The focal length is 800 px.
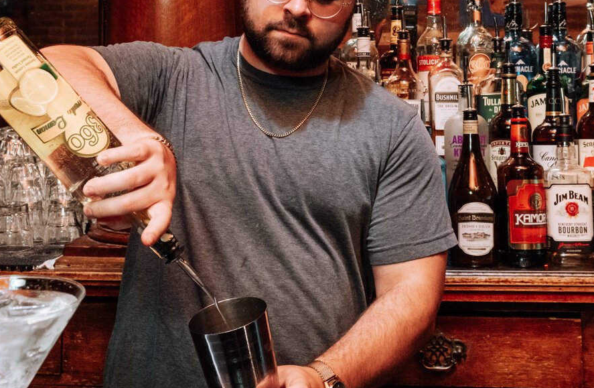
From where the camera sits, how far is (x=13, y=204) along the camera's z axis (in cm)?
196

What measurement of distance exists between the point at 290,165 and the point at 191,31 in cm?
70

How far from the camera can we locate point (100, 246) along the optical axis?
1.79 m

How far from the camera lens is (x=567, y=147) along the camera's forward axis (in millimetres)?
1725

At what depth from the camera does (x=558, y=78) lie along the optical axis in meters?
1.82

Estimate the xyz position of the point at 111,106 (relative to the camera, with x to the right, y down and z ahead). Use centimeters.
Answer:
(-27, -13, 118)

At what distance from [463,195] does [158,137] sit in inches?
37.8

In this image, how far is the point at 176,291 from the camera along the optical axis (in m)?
1.44

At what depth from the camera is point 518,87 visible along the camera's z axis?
1969mm

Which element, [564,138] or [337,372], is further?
[564,138]

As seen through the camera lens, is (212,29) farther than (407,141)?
Yes

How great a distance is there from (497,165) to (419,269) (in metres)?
0.51

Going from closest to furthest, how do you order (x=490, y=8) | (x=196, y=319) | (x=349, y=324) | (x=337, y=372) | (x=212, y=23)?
(x=196, y=319) → (x=337, y=372) → (x=349, y=324) → (x=212, y=23) → (x=490, y=8)

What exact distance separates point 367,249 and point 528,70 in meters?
0.81

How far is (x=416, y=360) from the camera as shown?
5.49ft

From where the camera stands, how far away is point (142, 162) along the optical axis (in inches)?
36.4

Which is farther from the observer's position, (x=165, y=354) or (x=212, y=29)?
(x=212, y=29)

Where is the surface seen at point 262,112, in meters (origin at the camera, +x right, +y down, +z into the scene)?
(-0.06, -0.15, 1.50)

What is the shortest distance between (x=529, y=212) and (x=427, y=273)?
0.39 metres

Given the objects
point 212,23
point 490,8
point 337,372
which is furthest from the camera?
point 490,8

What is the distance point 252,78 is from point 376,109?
0.24 meters

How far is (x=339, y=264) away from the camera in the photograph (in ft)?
4.79

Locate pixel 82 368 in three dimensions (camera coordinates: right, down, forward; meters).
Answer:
(-0.46, 0.37, 1.74)
